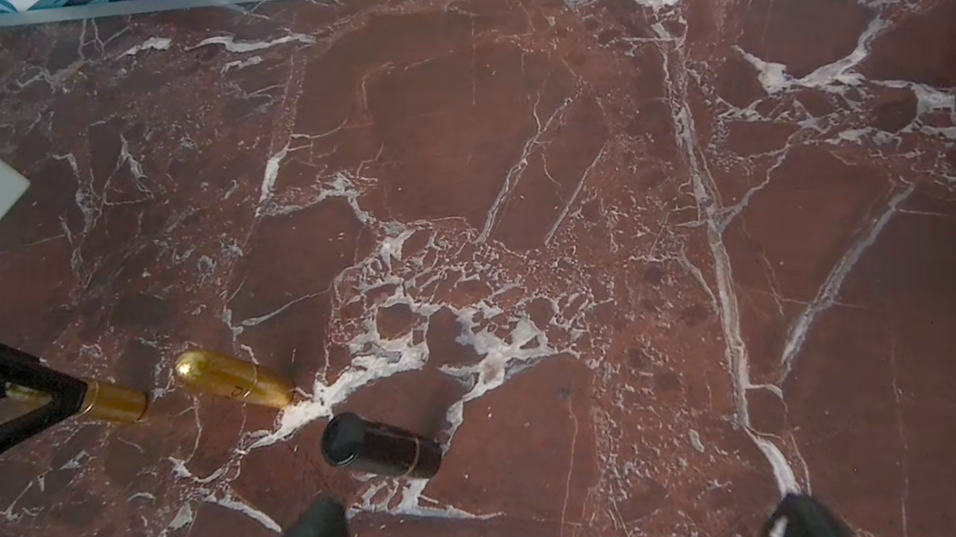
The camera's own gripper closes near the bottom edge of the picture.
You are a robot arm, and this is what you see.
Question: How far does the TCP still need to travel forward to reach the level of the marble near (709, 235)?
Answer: Around 8.6 in forward.

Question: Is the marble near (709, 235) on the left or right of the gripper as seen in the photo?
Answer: I'm going with right.

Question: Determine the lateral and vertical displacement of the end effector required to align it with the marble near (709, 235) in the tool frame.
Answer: It's 3.2 in right and 3.1 in down in the gripper's frame.

